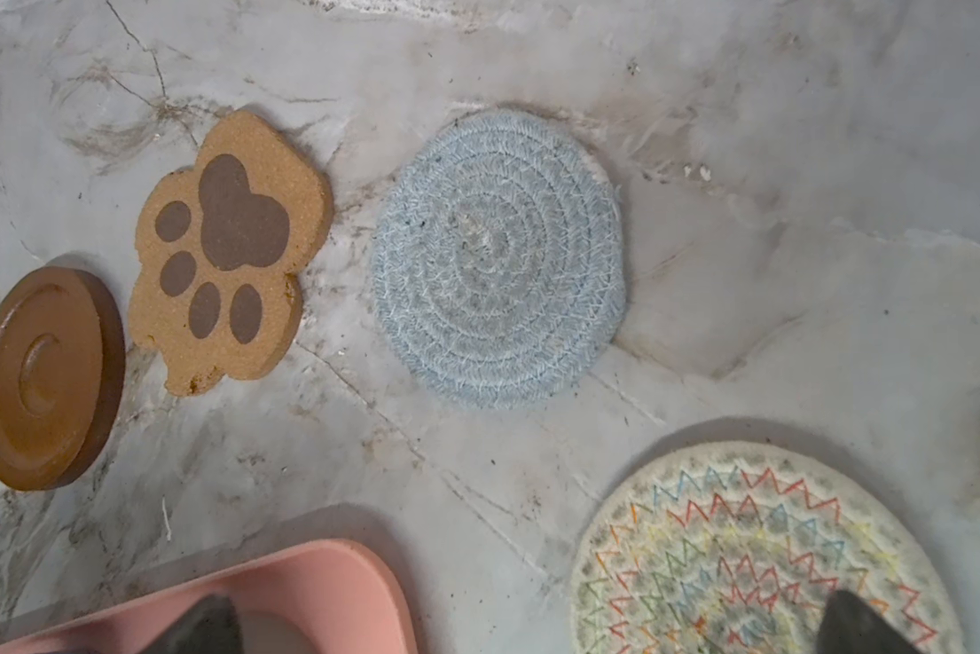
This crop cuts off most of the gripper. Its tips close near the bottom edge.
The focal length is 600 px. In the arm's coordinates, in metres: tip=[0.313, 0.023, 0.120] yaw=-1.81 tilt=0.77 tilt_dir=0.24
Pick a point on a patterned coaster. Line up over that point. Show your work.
Patterned coaster: pixel (703, 567)
Going straight down, the gripper lands at: (664, 524)
Offset right in the image: about 0.012 m
Offset up in the image: about -0.010 m
Image right, in the arm's axes = (cos(yaw), sin(yaw)) = (cos(-1.81), sin(-1.81)) = (-0.237, -0.972)
Image up, in the arm's axes = (-sin(yaw), cos(yaw)) = (0.972, -0.237)
Move = offset right * image right + offset up * image up = 0.012 * (-0.237, -0.972) + (-0.010) * (0.972, -0.237) = (-0.013, -0.009) m
Goal = tip + move = (0.313, 0.023) + (-0.013, -0.009) = (0.300, 0.014) m
Length of the move = sqrt((-0.013)^2 + (-0.009)^2) = 0.016 m
Lined up before the move (within 0.02 m)? 0.016 < 0.02, so yes
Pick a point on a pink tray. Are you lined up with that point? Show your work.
Pink tray: pixel (335, 579)
Going straight down, the gripper lands at: (664, 524)
Offset right in the image: about -0.125 m
Offset up in the image: about -0.027 m
Image right, in the arm's axes = (cos(yaw), sin(yaw)) = (cos(-1.81), sin(-1.81)) = (-0.237, -0.972)
Image up, in the arm's axes = (-sin(yaw), cos(yaw)) = (0.972, -0.237)
Move = offset right * image right + offset up * image up = -0.125 * (-0.237, -0.972) + (-0.027) * (0.972, -0.237) = (0.003, 0.128) m
Goal = tip + move = (0.313, 0.023) + (0.003, 0.128) = (0.316, 0.151) m
Length of the move = sqrt(0.003^2 + 0.128^2) = 0.128 m
Lined up (within 0.02 m)? 0.128 >= 0.02, so no
